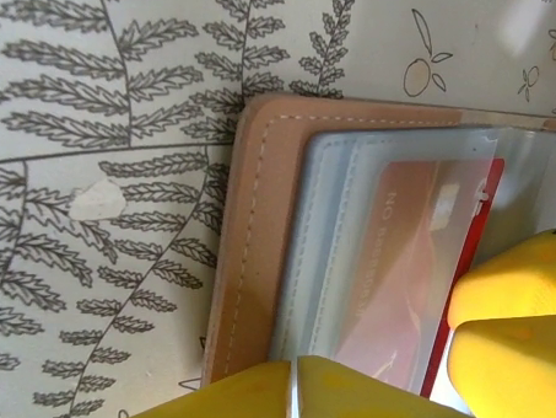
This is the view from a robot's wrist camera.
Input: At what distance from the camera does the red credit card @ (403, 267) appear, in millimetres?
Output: Roughly 108 millimeters
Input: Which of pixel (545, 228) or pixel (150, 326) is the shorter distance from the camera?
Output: Pixel (150, 326)
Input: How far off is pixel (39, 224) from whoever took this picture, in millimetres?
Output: Roughly 62 millimeters
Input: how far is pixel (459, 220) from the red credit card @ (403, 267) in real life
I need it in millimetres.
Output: Roughly 21 millimeters
